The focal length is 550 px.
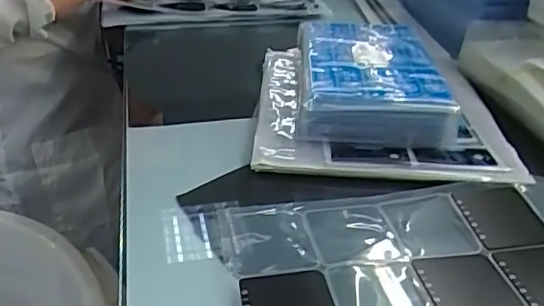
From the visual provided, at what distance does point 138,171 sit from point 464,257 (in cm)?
31.6

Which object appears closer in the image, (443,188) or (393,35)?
(443,188)

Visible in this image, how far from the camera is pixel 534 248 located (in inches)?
13.78

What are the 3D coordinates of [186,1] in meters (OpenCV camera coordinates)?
(-0.120, -0.213, 0.777)

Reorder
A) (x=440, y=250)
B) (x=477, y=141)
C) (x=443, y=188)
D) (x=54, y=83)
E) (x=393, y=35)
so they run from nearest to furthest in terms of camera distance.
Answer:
1. (x=440, y=250)
2. (x=443, y=188)
3. (x=477, y=141)
4. (x=393, y=35)
5. (x=54, y=83)

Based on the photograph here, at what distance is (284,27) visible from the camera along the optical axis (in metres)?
0.776

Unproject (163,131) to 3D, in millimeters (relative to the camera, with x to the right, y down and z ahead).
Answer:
(-96, -19, 486)

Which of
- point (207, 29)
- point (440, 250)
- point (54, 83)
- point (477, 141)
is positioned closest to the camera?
point (440, 250)

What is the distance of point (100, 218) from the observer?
87.5cm

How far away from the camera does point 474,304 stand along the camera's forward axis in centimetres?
34.6

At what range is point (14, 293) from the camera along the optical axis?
70.4cm

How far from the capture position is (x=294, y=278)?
32.1 cm

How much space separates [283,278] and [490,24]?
1.251ft

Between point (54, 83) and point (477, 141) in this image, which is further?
point (54, 83)

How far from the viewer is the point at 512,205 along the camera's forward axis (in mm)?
383

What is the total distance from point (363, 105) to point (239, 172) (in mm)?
108

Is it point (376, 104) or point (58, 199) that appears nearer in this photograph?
point (376, 104)

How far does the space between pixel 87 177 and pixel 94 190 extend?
0.023m

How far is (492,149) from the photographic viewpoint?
1.435 ft

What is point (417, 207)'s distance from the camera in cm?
38.5

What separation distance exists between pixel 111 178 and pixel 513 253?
2.138ft

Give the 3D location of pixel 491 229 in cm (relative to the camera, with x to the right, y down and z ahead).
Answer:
(14.4, 5.0, 36.2)

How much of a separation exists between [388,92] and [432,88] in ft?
0.121
